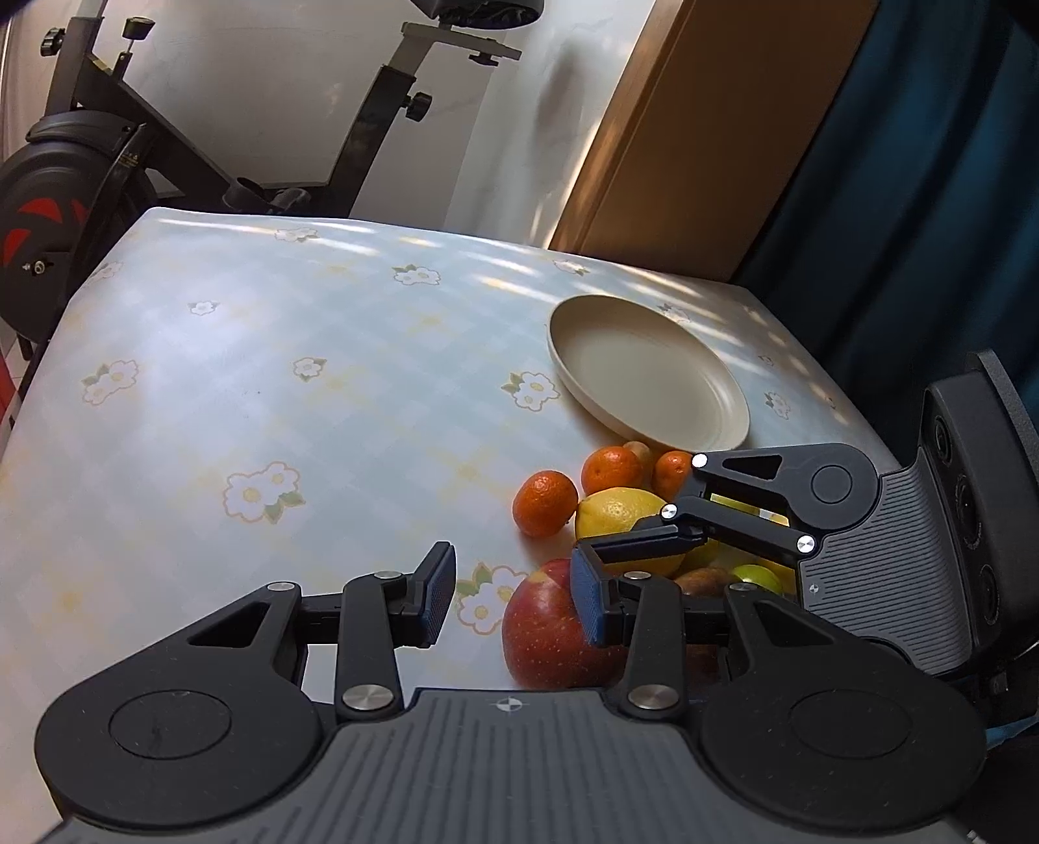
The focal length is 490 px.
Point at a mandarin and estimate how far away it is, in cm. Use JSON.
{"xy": [544, 503], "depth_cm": 25.6}
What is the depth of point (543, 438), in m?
0.337
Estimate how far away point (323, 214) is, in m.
0.763
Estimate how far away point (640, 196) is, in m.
0.581
